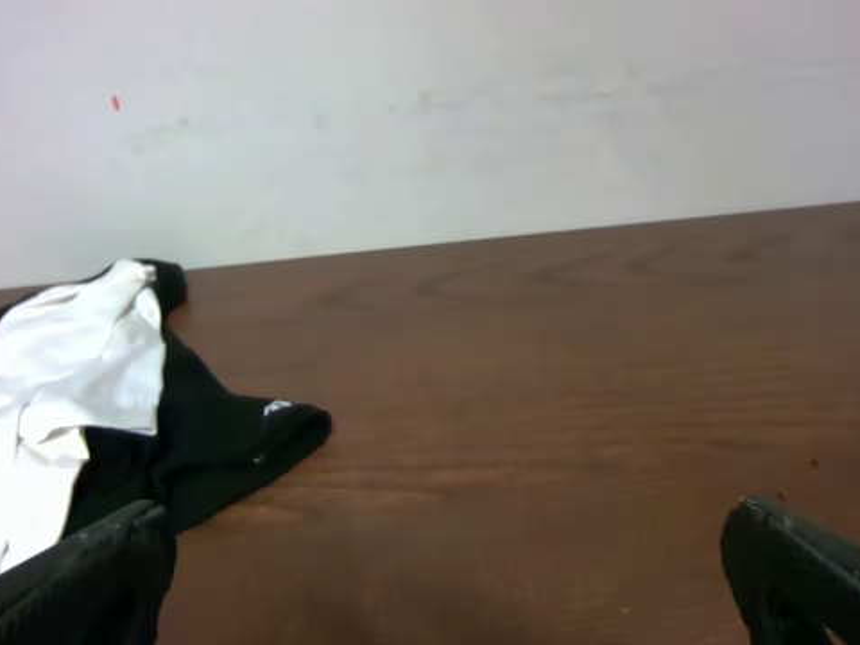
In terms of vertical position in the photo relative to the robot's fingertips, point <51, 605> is further down.
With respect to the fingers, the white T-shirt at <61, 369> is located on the left.
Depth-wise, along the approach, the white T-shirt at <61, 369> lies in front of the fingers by 0.260 metres.
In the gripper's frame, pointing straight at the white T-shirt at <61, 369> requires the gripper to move down.
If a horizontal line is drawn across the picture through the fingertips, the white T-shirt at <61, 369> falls above it.
